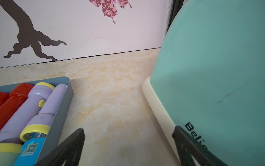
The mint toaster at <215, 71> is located 10.0 cm from the end effector's fingertips.
